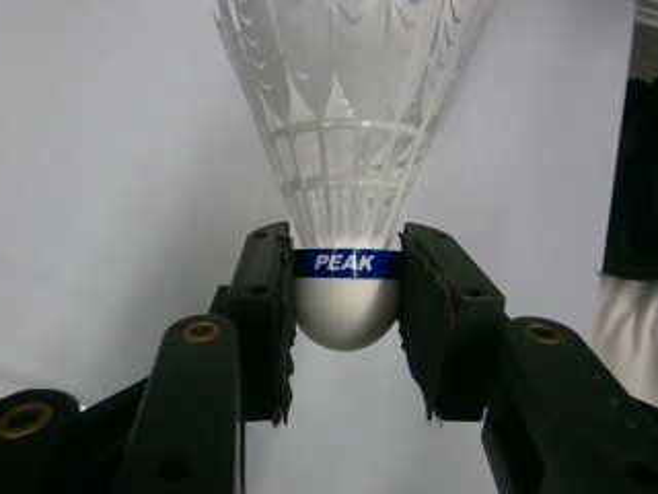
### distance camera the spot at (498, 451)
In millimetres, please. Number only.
73

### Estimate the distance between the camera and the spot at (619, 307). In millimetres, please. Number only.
271

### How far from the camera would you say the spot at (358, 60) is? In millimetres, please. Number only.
82

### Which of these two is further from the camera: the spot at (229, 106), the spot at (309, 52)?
spot at (229, 106)

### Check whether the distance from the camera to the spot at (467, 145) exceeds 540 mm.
Nope.

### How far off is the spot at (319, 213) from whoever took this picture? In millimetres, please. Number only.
93

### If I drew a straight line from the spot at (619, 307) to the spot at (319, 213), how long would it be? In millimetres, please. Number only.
251

